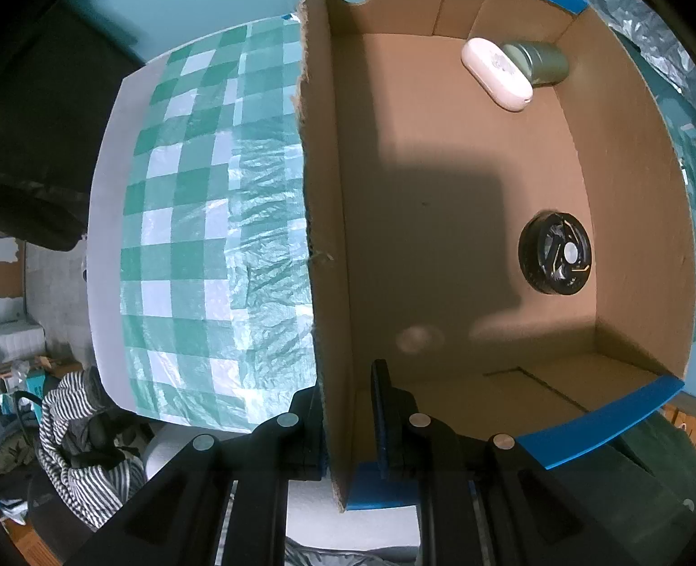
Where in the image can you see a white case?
(496,76)

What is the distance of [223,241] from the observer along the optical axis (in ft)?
0.59

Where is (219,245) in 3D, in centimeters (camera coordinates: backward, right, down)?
(-17.9, -9.0, -2.7)

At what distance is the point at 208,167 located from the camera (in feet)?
0.58

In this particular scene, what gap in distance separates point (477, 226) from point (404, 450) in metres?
0.15

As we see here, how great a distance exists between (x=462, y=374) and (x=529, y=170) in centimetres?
16.2

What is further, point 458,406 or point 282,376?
point 282,376

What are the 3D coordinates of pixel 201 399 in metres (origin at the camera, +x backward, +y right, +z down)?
(-0.182, -0.116, 0.090)

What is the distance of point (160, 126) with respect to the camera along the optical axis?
179mm

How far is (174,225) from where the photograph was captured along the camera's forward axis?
7.10 inches

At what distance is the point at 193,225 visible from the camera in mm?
180

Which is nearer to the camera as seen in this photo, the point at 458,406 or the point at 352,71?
the point at 458,406

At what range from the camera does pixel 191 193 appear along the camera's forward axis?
7.05 inches

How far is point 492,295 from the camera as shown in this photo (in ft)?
0.56

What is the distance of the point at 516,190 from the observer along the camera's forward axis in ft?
0.55

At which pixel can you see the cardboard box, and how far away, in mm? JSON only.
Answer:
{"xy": [442, 215], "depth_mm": 171}

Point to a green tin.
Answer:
(539, 63)

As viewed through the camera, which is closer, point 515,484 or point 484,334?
point 515,484

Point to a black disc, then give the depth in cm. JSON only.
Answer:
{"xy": [555, 252], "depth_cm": 14.1}

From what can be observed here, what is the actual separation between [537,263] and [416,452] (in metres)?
0.14

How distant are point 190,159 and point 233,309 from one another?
0.13 meters
